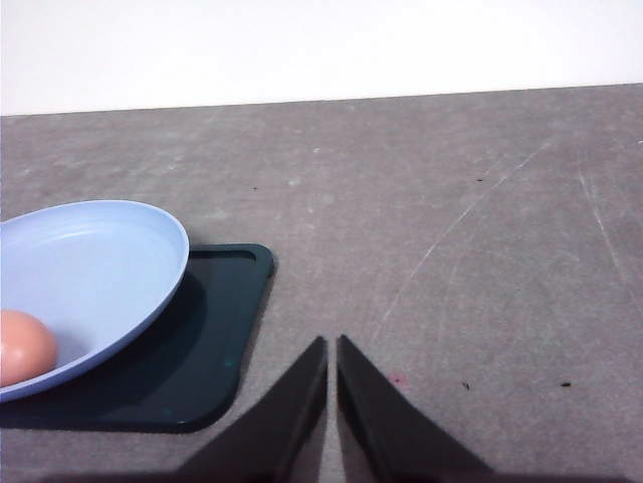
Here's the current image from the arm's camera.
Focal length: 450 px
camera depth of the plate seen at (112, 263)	35 cm
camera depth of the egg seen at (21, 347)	24 cm
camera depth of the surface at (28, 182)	52 cm
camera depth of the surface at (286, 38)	65 cm
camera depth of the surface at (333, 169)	49 cm
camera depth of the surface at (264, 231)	40 cm
